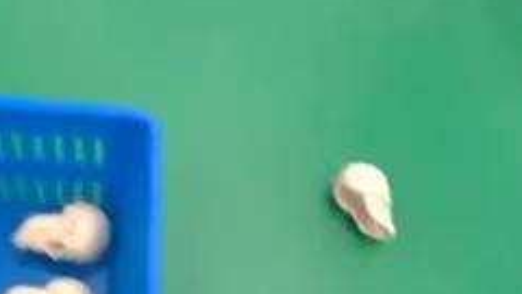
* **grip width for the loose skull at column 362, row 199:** 0.024 meters
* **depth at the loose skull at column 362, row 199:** 0.294 meters
